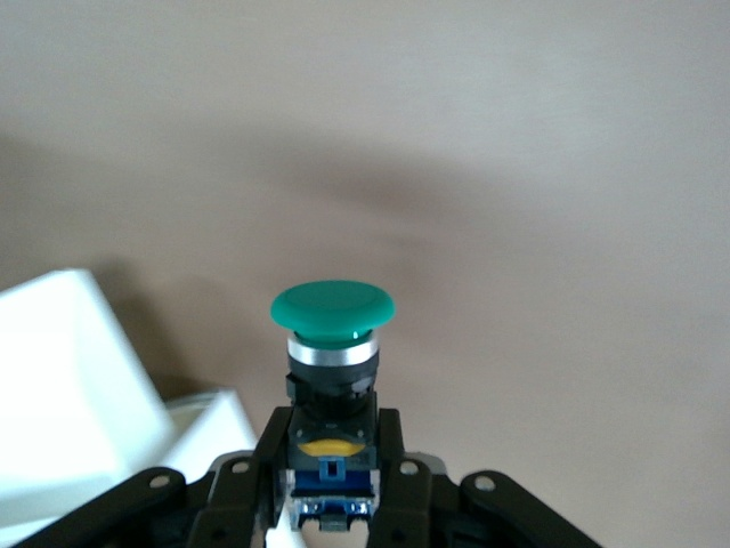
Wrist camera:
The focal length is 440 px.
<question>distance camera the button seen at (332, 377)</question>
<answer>~13.3 centimetres</answer>
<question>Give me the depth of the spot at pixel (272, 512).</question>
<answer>~12.6 centimetres</answer>
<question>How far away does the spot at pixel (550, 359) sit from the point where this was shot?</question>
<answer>~38.5 centimetres</answer>
